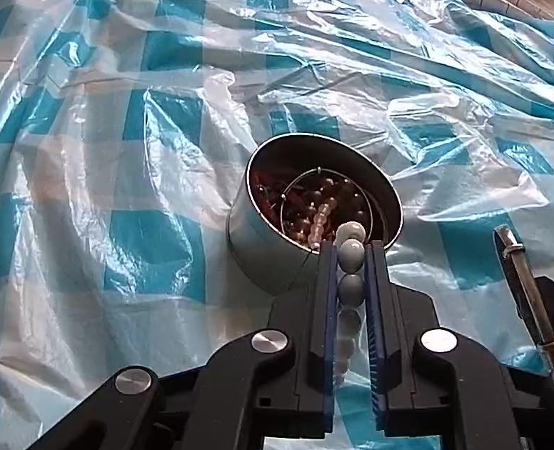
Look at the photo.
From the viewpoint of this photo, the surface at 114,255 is 0.228 meters away.
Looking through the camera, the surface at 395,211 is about 0.266 meters away.
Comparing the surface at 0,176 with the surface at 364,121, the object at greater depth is the surface at 364,121.
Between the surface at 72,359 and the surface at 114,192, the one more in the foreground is the surface at 72,359.
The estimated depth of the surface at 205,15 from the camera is 0.448 meters.
